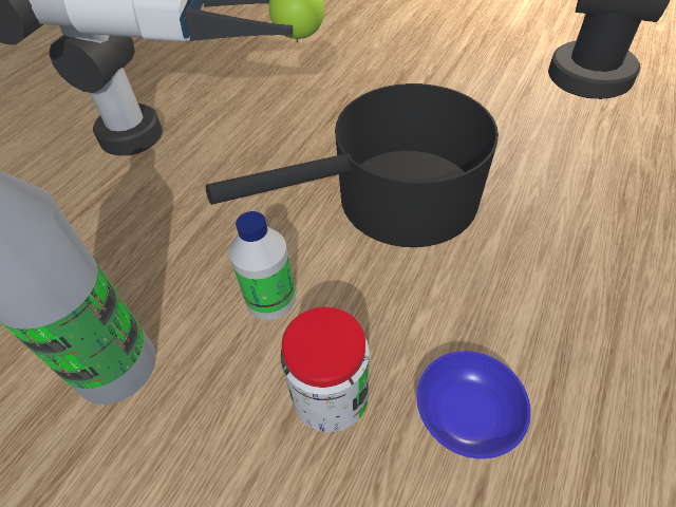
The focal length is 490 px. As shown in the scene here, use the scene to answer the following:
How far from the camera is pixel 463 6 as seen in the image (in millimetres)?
1053

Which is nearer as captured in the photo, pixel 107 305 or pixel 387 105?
pixel 107 305

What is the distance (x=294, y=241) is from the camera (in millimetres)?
650

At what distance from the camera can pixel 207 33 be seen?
0.543m

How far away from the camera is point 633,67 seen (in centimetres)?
81.5

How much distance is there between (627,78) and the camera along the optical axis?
79.8cm

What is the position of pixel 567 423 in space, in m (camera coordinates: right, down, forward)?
(0.227, 0.168, 0.483)

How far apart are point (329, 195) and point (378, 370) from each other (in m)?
0.277

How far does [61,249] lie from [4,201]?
0.054m

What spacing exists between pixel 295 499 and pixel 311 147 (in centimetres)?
50.9

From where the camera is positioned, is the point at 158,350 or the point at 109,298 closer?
the point at 109,298

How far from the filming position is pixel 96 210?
70.3 cm

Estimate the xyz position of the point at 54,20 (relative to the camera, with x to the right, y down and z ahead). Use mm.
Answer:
(-322, -264, 555)

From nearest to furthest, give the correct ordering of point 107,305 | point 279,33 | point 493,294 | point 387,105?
point 107,305 → point 279,33 → point 493,294 → point 387,105

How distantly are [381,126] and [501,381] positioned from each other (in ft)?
1.293

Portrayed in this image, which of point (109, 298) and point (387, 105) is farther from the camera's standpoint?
point (387, 105)

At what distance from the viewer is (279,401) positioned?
0.510 m

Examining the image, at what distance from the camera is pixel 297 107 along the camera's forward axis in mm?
844

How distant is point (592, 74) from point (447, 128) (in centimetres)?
30.7

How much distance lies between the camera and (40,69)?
963 millimetres

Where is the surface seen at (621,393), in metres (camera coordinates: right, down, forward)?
(0.290, 0.143, 0.500)

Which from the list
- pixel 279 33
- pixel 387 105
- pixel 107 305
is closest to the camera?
pixel 107 305

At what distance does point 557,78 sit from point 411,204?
0.464 metres
